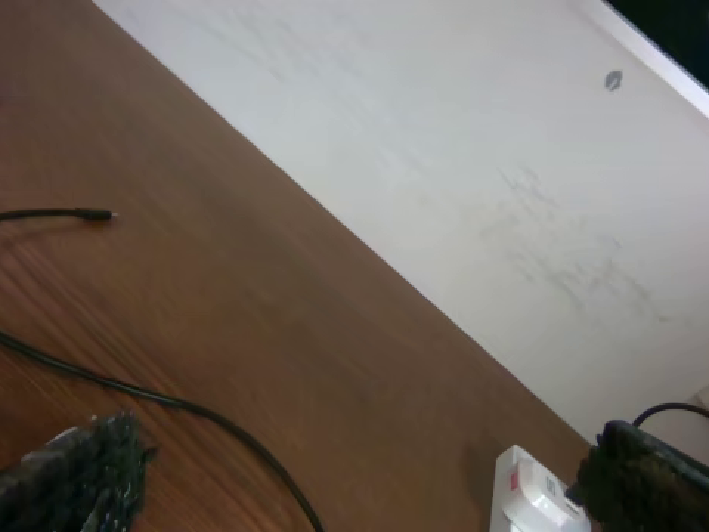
Between point <383, 383> and the white wall near <523, 192>, the nearer to the camera turns out to be point <383, 383>.
Between point <619, 166> and point <123, 48>, the nearer to the camera turns out to be point <619, 166>.
Between point <189, 222> and point <619, 330>, the nearer to the camera turns out to be point <189, 222>.
